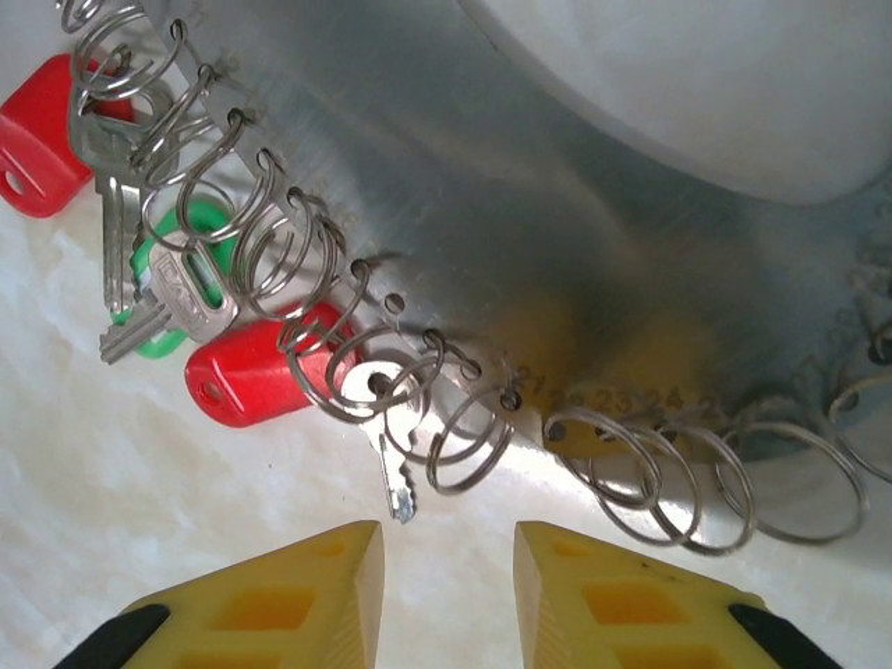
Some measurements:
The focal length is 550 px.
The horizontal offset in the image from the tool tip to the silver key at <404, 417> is 1 cm left.
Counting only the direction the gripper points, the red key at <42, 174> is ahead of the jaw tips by 6 cm.
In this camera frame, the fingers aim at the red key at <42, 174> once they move up.
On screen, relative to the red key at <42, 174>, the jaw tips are lower.
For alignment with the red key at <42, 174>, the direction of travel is left.
